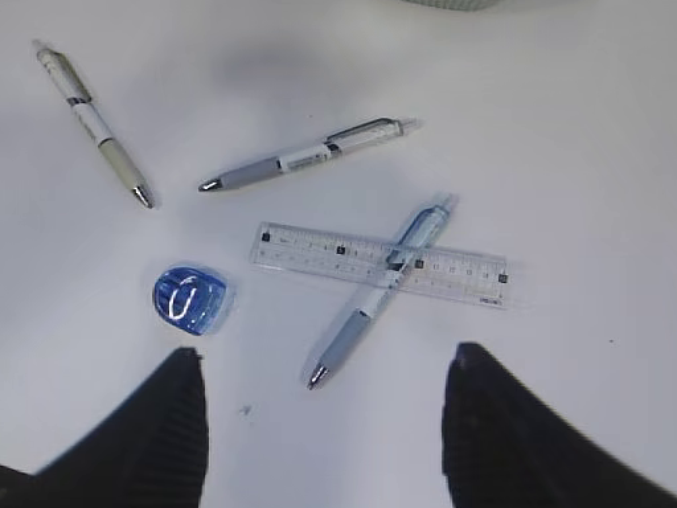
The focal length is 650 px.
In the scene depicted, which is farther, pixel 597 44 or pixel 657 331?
pixel 597 44

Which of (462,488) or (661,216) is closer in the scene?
(462,488)

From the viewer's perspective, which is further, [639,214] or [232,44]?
[232,44]

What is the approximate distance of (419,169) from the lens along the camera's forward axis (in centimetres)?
42.0

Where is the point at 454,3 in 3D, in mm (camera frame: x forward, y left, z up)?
(427, -77, 166)

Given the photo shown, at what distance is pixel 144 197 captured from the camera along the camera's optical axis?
0.418 meters

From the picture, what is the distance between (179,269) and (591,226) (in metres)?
0.257

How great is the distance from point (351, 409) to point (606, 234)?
7.51 inches

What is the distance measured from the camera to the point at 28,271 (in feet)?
1.375

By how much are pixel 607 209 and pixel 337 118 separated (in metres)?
0.181

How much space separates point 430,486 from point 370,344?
8.7cm

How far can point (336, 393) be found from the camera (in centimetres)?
39.6

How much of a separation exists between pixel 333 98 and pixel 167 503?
1.200 feet

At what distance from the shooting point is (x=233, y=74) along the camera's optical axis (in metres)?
0.439

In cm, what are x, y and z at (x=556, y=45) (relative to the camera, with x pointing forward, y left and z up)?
(43.3, -14.5, 13.9)

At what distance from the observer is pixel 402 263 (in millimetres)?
400

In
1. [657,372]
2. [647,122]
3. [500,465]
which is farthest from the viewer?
[647,122]

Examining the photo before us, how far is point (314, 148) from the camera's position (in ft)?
1.366

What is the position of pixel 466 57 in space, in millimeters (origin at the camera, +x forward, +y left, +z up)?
(434, -86, 132)

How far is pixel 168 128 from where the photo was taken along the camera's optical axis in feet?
1.421

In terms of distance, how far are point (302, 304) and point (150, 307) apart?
96mm

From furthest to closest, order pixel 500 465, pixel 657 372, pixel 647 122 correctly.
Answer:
pixel 647 122 > pixel 657 372 > pixel 500 465

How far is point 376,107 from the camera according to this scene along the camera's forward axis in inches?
16.92
